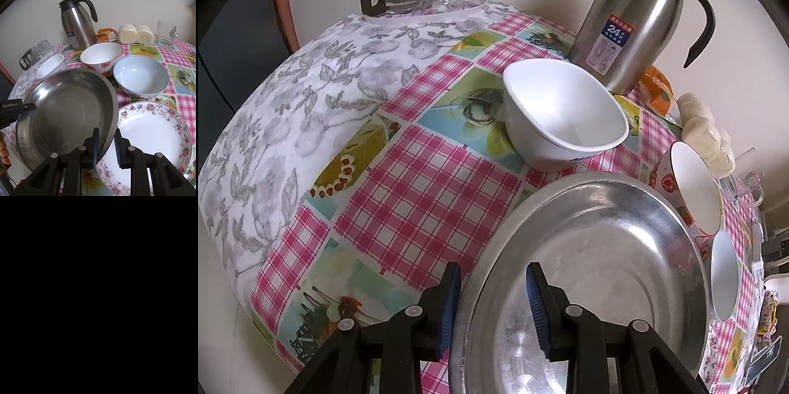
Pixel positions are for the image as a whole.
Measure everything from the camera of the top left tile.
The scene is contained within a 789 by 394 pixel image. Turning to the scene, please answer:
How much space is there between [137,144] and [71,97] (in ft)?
0.540

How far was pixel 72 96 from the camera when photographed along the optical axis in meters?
0.199

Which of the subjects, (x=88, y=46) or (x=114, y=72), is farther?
(x=88, y=46)

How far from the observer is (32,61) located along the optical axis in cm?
49.4

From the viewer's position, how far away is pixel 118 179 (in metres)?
0.109

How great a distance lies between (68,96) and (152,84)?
0.190 meters

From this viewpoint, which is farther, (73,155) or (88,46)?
(88,46)

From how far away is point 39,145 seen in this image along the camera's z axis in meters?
0.156

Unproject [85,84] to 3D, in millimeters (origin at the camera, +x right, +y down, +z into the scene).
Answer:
(-27, -30, 195)

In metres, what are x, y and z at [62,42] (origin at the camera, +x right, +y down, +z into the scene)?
(-0.263, -0.405, 0.548)

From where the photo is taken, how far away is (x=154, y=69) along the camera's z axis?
0.584 ft

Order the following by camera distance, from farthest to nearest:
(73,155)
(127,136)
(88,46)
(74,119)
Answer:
(88,46) → (74,119) → (127,136) → (73,155)

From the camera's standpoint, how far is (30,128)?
0.576 ft

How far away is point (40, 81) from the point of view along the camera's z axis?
1.113 ft

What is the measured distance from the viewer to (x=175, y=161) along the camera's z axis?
0.092 m

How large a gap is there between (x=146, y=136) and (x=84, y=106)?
0.131 metres

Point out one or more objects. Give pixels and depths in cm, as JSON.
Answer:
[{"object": "strawberry bowl", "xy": [101, 58], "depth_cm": 27.7}, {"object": "floral plate", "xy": [156, 132], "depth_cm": 13.8}, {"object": "steel plate", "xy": [67, 108], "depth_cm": 18.9}, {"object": "white bowl", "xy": [51, 67], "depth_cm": 31.5}, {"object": "steel jug", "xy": [79, 28], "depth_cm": 29.7}, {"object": "blue bowl", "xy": [141, 77], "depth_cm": 19.8}]

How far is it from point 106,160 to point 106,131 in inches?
2.21
